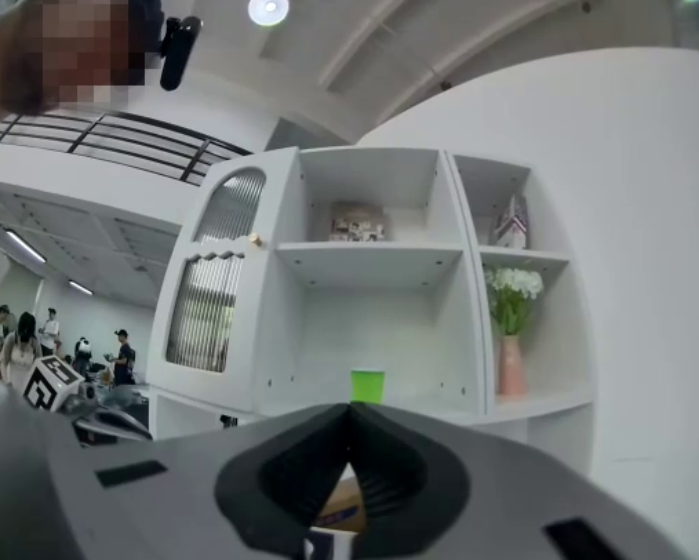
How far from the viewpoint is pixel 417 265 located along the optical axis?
46.3cm

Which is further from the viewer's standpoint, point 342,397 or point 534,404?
point 342,397

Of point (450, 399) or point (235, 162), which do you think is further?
point (235, 162)

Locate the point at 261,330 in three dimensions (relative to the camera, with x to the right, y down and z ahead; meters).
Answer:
(-0.165, 0.092, 0.364)

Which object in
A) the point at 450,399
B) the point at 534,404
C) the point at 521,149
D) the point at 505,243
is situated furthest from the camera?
the point at 521,149

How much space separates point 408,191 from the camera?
25.75 inches

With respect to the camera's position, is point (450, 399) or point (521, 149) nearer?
point (450, 399)

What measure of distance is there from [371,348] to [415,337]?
5.16 inches

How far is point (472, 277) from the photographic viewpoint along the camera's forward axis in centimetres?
36.6

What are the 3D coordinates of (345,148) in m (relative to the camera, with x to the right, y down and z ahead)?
(-0.012, -0.369, 0.536)

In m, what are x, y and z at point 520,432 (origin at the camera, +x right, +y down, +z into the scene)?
(0.568, 0.493, 0.465)

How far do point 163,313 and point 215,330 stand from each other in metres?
0.168

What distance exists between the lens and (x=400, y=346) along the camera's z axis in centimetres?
56.1

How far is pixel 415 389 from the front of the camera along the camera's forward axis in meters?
0.515

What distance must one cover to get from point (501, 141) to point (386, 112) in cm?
314.0

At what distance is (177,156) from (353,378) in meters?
3.229

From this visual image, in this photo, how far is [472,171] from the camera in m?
0.528

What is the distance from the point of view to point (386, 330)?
1.906 feet

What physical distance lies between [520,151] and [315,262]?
32.81 inches

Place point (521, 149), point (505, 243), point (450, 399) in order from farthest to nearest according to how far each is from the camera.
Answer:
point (521, 149)
point (505, 243)
point (450, 399)

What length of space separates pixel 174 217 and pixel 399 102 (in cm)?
347.2

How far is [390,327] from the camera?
22.94 inches

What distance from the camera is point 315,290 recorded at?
64.4 cm
